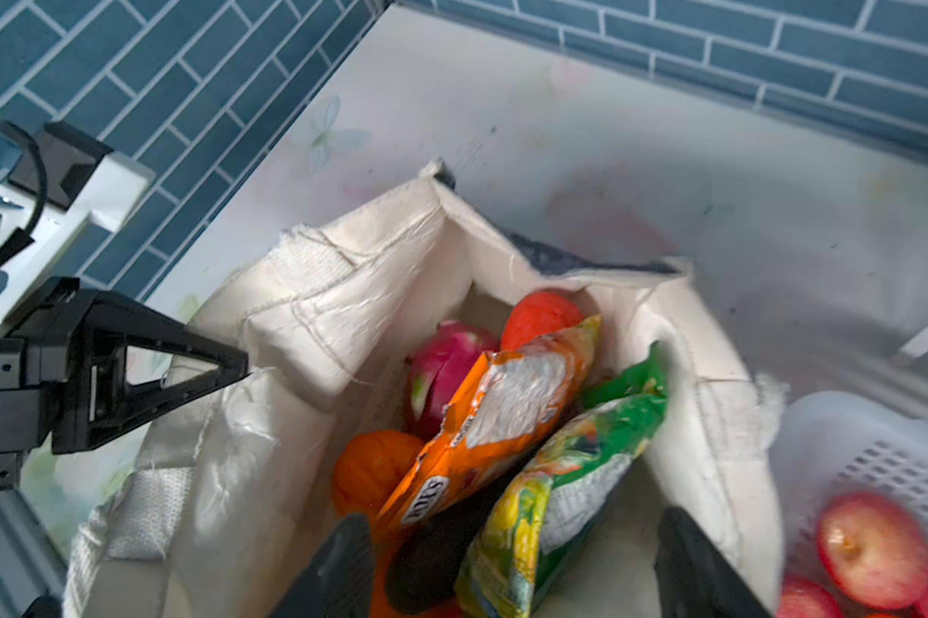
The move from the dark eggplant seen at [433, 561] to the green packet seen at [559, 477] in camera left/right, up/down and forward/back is 2.8 inches to the right, 3.0 inches up and 2.7 inches back.
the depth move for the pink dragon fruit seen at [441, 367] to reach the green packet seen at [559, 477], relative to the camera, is closer
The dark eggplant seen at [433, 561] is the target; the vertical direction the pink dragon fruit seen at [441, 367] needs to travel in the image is down.
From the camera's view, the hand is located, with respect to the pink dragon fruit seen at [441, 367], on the right.
